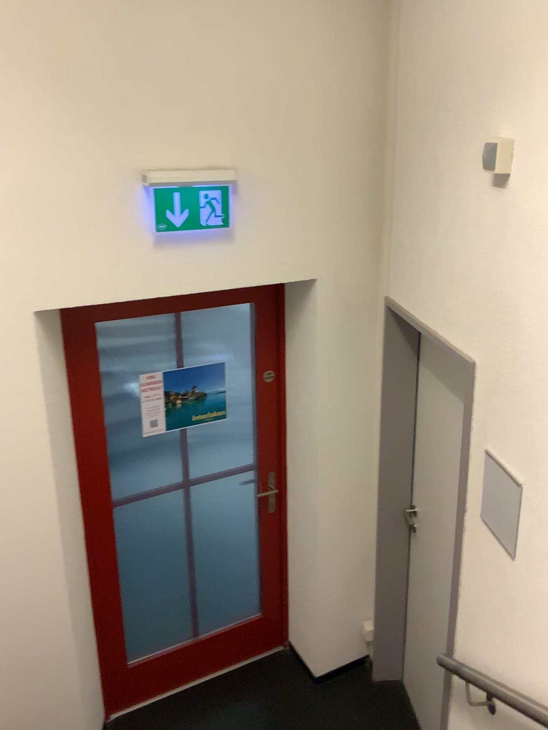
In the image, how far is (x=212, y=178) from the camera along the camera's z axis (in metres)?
2.37

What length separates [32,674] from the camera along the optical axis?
8.48 ft

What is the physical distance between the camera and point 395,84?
2.54 meters

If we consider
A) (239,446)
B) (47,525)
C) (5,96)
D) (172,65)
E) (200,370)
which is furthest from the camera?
(239,446)

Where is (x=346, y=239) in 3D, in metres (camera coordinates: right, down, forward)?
(0.31, -0.54, 2.76)

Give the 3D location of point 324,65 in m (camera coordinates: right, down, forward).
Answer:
(0.20, -1.17, 2.49)

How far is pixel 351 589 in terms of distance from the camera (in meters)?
3.31

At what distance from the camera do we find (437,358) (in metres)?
2.57

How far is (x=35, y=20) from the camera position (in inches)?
77.7

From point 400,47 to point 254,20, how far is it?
1.88ft

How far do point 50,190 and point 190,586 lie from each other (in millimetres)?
2076

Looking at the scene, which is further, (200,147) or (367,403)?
(367,403)

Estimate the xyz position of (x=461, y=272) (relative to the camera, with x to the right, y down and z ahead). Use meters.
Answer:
(0.57, -0.28, 1.96)

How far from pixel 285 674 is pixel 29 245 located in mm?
2595

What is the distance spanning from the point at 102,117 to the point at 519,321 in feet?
4.90

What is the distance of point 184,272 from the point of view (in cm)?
245

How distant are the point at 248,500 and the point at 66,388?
119 cm

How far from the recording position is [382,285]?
283 centimetres

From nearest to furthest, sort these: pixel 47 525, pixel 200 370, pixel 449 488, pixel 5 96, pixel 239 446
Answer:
pixel 5 96
pixel 47 525
pixel 449 488
pixel 200 370
pixel 239 446

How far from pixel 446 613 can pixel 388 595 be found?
1.02 meters

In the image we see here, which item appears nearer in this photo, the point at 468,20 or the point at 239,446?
the point at 468,20

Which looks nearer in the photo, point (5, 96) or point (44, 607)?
point (5, 96)

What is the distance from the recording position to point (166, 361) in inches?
116
